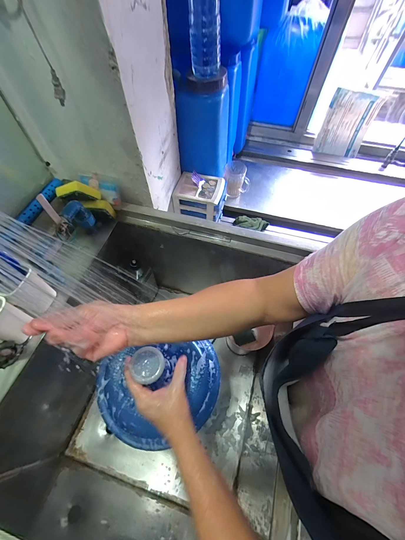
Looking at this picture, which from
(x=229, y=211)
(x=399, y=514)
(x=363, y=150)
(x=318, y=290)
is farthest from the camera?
(x=363, y=150)

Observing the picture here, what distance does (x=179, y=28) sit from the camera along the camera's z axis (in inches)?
23.06

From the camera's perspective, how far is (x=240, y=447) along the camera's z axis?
702 mm

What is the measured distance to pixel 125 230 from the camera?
2.220 ft

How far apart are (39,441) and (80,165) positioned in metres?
0.824

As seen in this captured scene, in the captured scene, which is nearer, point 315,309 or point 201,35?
point 315,309

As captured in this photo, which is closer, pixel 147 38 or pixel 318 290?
pixel 318 290

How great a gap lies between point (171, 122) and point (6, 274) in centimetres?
56.1

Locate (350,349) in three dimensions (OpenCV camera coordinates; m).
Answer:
(0.150, 0.080, 0.233)

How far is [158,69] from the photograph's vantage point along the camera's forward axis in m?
0.520

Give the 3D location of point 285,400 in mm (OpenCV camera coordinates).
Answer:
(99, 156, 275)

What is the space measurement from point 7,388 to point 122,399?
9.28 inches

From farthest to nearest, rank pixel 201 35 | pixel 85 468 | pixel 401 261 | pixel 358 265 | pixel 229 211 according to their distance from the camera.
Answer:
pixel 229 211
pixel 85 468
pixel 201 35
pixel 358 265
pixel 401 261

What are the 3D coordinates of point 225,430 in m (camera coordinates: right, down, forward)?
(0.074, 0.506, 0.728)

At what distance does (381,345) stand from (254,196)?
0.913m

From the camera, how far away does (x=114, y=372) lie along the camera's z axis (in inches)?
18.07

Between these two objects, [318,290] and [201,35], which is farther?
[201,35]

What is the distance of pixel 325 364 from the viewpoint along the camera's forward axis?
0.258 m

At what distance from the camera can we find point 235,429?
72.8cm

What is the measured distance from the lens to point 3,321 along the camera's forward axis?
432mm

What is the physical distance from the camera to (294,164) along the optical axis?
1.157 metres

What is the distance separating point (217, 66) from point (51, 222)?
0.600m

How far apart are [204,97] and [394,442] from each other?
2.759 ft
